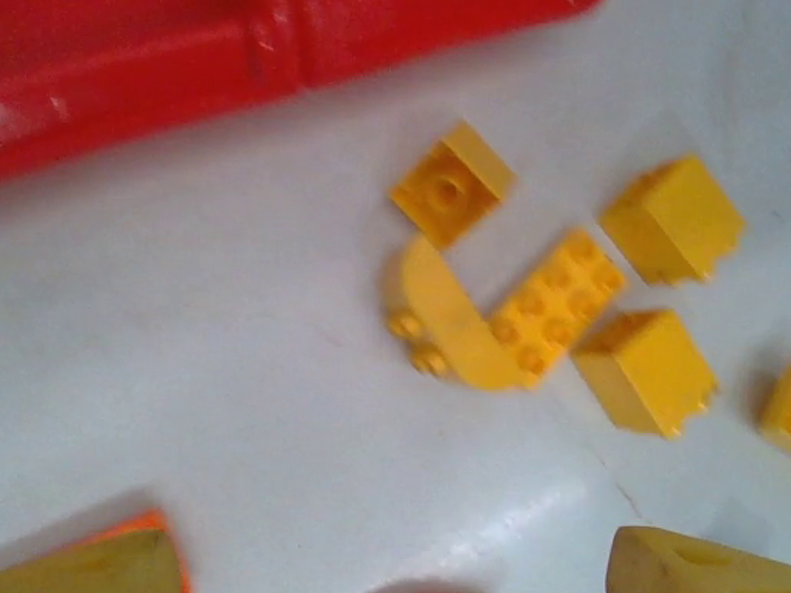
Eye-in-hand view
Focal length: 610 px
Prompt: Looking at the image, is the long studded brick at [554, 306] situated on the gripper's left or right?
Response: Aligning the TCP with the long studded brick at [554, 306] requires a shift to the right.

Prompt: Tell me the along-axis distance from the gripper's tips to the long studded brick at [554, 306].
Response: Looking down the gripper's axis, the fingertips are behind the long studded brick at [554, 306] by 15.4 centimeters.

